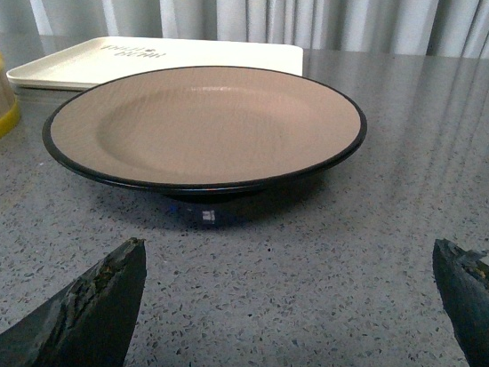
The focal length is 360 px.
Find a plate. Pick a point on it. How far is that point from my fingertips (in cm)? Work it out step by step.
Where the fingertips would meet: at (280, 249), depth: about 10.0 cm
Plate: at (202, 130), depth: about 29.9 cm
Ahead = object depth - fingertip depth = 29.9 - 10.0 = 19.9 cm
Right of the fingertips: about -5.0 cm
Down from the fingertips: about -5.6 cm
Straight-line distance = sqrt(ahead^2 + right^2 + down^2) = sqrt(19.9^2 + (-5.0)^2 + (-5.6)^2) = 21.3 cm
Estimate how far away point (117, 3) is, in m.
0.681
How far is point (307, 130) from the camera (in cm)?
27.7
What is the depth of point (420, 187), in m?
0.270
